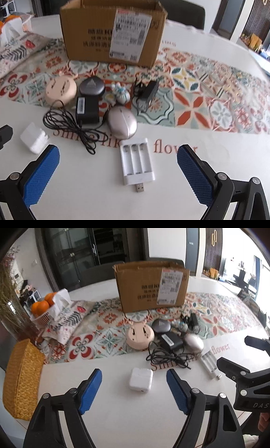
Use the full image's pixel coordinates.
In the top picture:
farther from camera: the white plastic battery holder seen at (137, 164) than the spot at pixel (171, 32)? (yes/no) No
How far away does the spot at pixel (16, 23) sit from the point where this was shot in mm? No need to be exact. 263
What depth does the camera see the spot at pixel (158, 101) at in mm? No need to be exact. 309
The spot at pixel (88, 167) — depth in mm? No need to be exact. 213
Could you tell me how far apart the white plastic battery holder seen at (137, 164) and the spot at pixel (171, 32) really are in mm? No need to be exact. 538
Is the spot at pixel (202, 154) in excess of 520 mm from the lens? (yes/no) No
